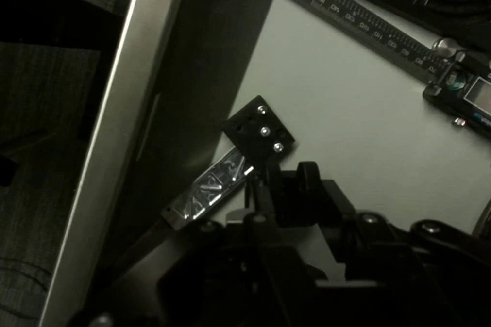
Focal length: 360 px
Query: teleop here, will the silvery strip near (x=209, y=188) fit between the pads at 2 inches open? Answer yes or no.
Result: Yes.
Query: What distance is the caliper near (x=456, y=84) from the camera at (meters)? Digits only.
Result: 0.209
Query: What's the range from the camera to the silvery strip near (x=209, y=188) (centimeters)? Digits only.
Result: 22.4
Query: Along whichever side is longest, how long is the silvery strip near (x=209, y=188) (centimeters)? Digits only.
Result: 6.3
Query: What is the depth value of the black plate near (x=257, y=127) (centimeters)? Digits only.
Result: 21.1
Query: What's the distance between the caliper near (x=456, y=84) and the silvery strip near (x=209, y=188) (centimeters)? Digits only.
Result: 15.9
